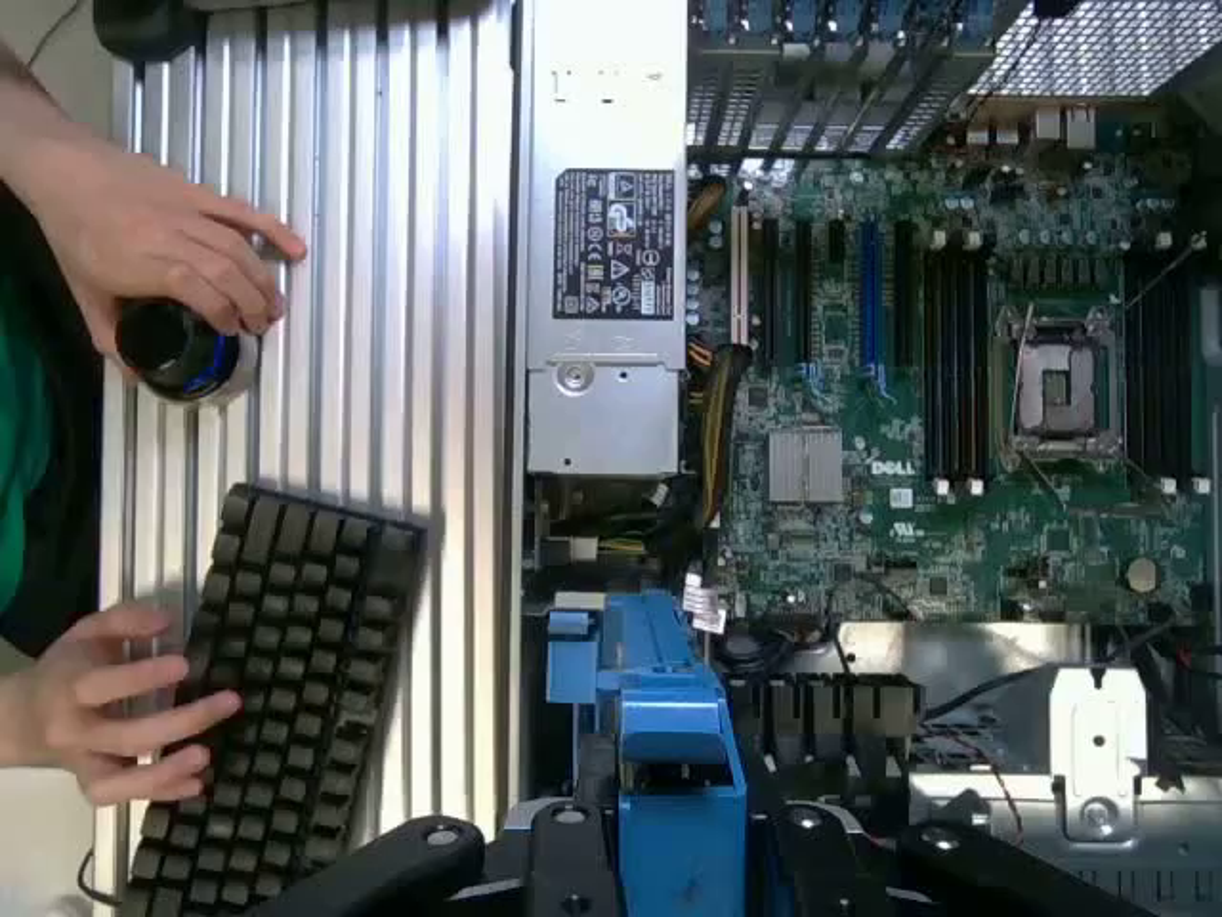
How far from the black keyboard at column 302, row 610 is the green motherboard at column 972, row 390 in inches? 16.6 in
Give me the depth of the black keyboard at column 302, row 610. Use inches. 17.4 in
